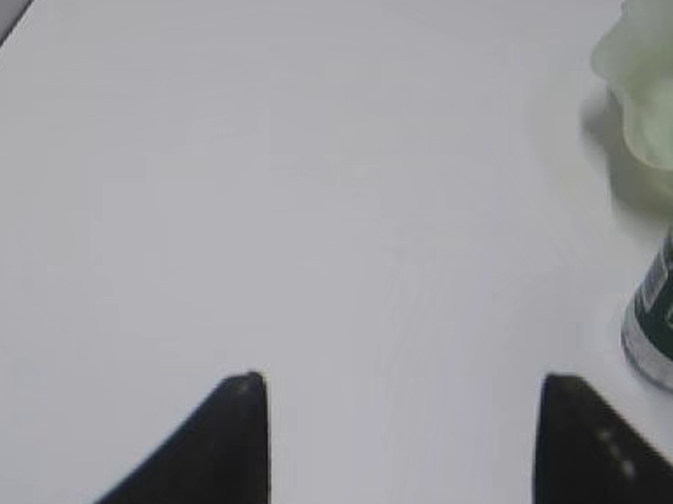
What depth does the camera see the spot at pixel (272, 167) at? approx. 19.4 inches
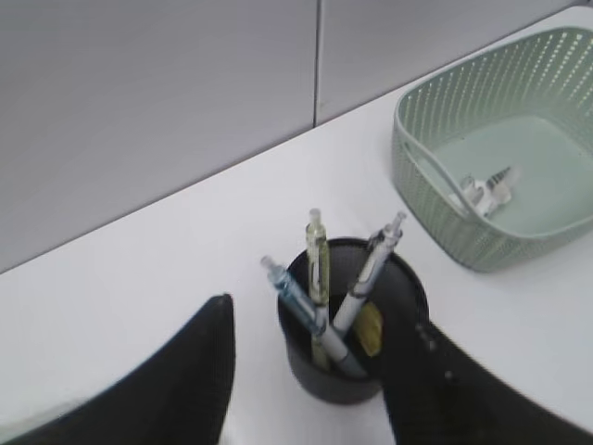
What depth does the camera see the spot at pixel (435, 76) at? approx. 14.2 inches
